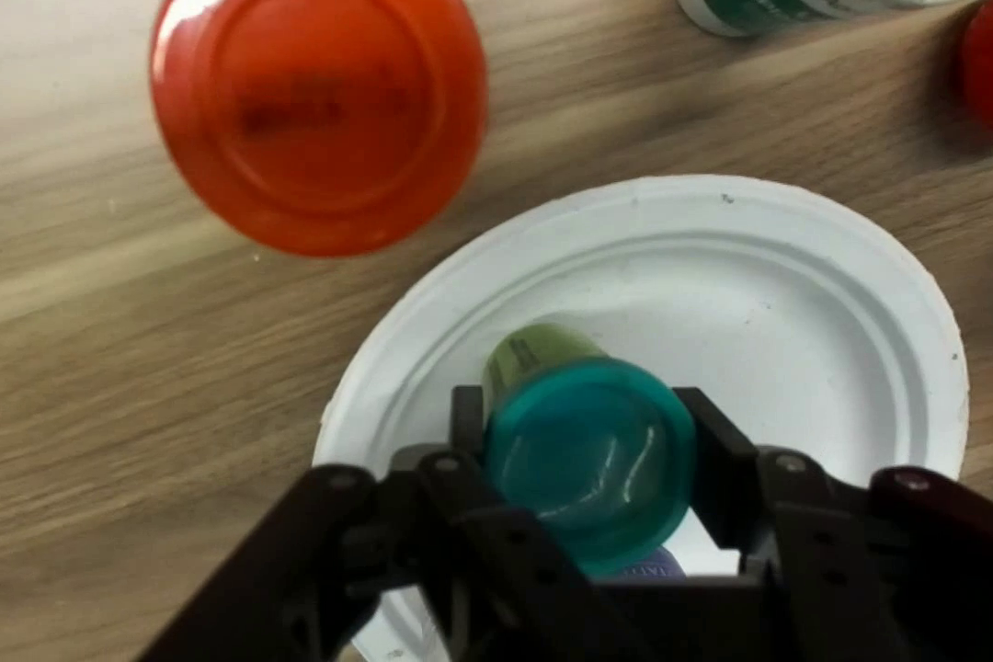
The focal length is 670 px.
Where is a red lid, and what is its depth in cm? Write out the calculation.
Location: (319, 119)
Edge pixels: (159, 129), (484, 129)
Span in the image = 484 - 159 = 325 px
Physical span ~ 4.3 cm
Depth = focal length * physical span / span in the image = 670 * 4.3 / 325 = 8.9 cm
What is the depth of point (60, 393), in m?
0.209
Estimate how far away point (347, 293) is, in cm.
20.8
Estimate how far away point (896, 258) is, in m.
0.196
